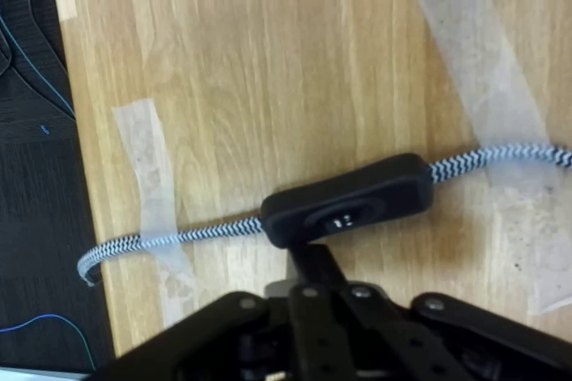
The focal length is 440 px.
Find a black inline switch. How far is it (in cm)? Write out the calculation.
Position in the image: (381, 192)
Endpoints: (262, 225), (430, 177)
Apparent size = sqrt((430 - 262)^2 + (225 - 177)^2) = 175 px
Physical size: about 5.6 cm
Depth = focal length * physical size / apparent size = 440 * 5.6 / 175 = 14.1 cm
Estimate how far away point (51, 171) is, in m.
1.043
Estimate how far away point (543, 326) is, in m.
0.158
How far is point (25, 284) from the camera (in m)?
1.155
